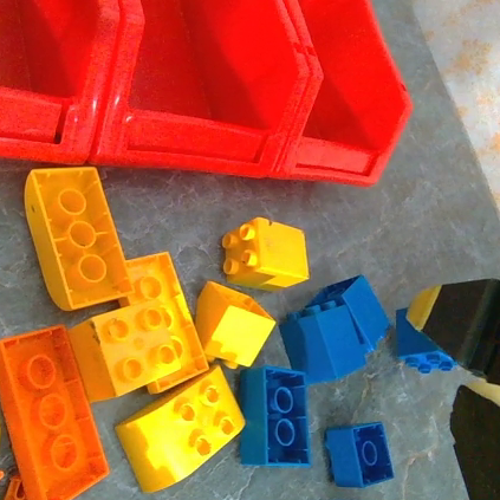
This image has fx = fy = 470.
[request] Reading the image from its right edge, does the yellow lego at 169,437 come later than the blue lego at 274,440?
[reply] yes
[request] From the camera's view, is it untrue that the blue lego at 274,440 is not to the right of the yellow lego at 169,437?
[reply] yes
